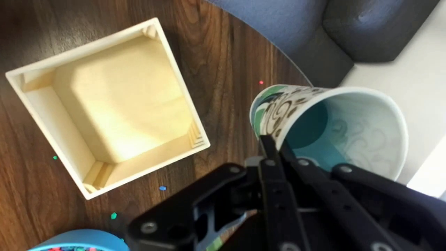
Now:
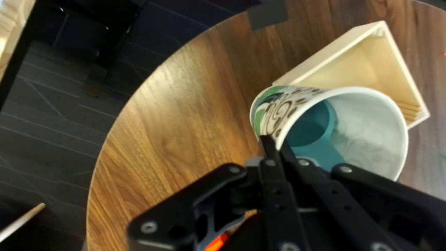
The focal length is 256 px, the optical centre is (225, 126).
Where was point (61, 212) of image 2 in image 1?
out of view
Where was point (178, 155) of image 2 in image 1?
out of view
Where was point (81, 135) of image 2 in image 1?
out of view
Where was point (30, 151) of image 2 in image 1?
out of view
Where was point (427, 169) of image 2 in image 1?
hidden
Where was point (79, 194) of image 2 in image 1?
out of view
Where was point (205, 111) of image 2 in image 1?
out of view
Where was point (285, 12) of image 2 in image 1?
out of view
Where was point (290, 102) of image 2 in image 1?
moved
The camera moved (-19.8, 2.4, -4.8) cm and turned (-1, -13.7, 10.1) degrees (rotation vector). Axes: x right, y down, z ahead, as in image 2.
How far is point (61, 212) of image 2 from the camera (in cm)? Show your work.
Match in image 1: out of view, so can't triangulate
Depth ≈ 136.7 cm
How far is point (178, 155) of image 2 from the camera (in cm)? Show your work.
Match in image 1: out of view, so can't triangulate
Depth ≈ 37.6 cm
